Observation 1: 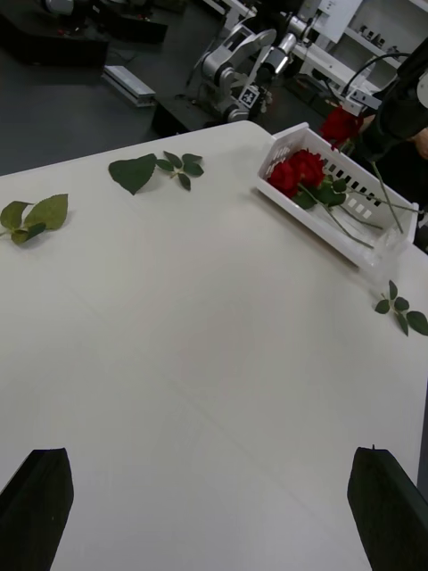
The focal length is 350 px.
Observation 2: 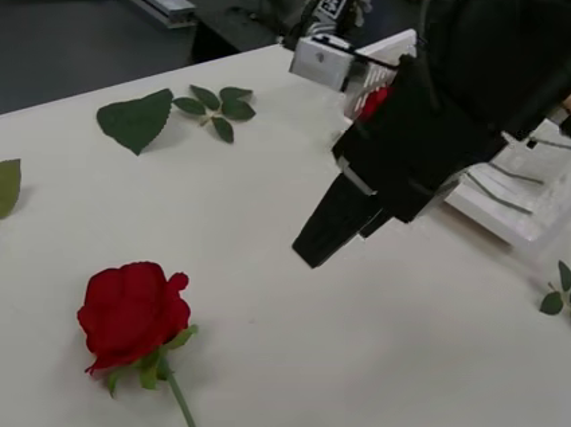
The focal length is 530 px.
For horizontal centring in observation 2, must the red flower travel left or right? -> Right.
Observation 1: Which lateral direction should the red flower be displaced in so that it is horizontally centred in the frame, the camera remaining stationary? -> Left.
